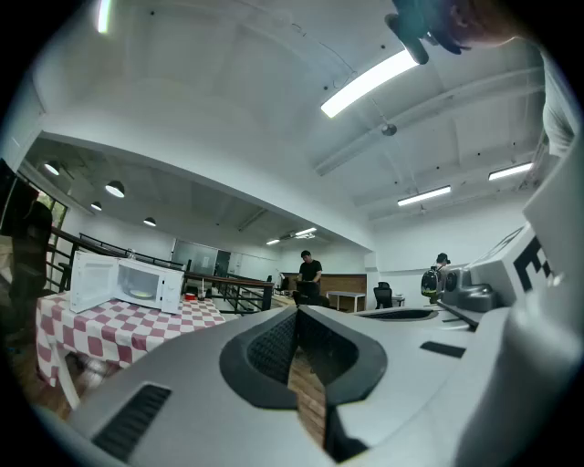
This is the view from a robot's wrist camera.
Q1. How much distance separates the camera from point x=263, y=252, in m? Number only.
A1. 5.806

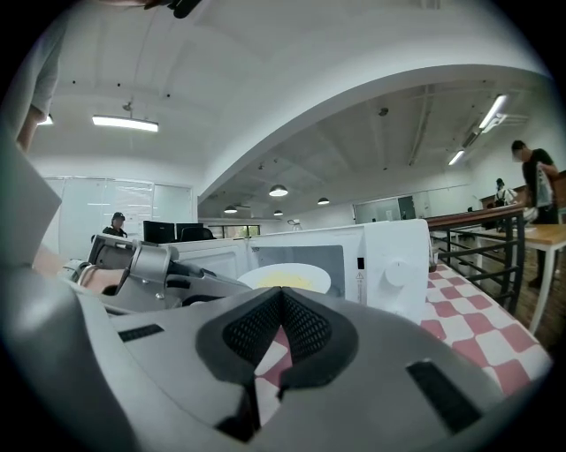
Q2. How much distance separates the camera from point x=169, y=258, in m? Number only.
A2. 0.083

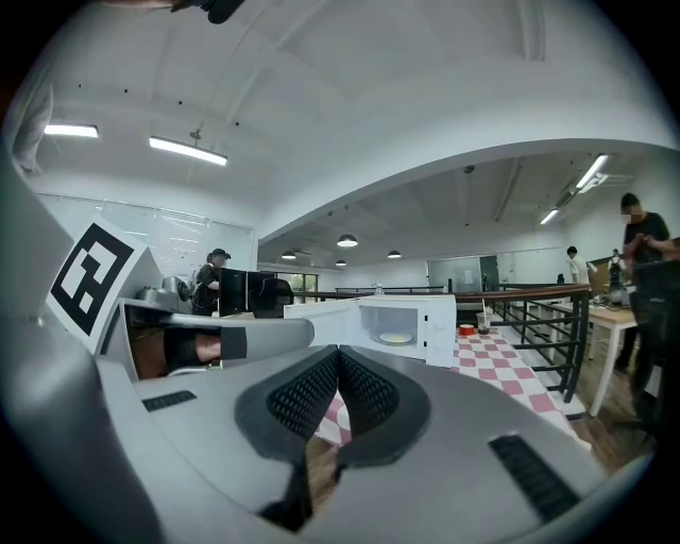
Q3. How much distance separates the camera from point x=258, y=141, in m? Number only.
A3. 2.292

